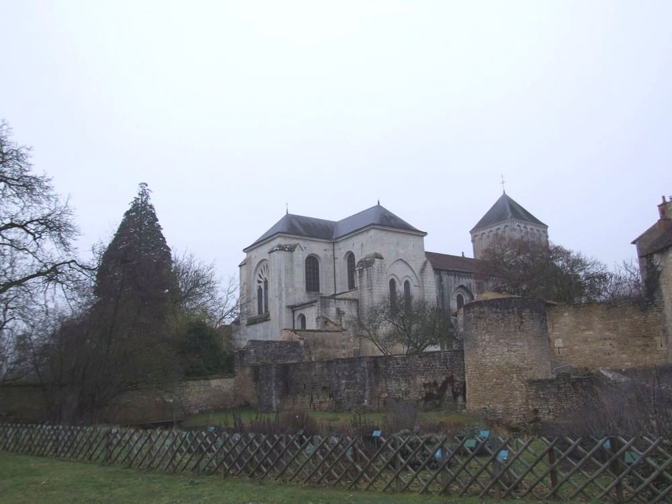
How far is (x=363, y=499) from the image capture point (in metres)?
10.1

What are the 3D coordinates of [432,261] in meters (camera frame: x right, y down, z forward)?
(8.75, 0.88, 56.16)

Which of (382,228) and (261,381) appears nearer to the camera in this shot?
(261,381)

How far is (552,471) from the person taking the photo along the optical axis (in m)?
9.81

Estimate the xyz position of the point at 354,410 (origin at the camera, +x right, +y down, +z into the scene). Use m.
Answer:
(0.74, 6.33, 24.66)

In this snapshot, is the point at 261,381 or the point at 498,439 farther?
the point at 261,381

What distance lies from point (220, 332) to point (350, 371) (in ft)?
47.7

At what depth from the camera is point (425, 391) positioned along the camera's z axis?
2311 cm

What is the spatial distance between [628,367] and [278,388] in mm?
14811

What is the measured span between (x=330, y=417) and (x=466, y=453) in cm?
1072

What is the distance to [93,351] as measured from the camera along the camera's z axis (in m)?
21.7

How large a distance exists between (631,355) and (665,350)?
1178 mm

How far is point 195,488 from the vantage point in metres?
11.5

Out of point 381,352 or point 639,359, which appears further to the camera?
point 381,352

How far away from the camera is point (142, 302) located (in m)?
26.3

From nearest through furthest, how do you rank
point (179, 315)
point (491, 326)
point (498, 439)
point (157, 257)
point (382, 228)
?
point (498, 439)
point (491, 326)
point (179, 315)
point (157, 257)
point (382, 228)

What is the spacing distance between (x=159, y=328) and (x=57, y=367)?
612 cm

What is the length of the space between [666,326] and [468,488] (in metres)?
15.9

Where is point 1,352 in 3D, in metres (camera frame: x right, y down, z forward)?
(-12.39, 3.72, 22.94)

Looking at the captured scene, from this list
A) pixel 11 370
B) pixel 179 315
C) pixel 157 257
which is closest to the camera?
pixel 11 370

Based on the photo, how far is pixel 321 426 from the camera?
16062 mm

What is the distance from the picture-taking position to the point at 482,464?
11250 millimetres

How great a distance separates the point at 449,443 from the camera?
12.0 metres
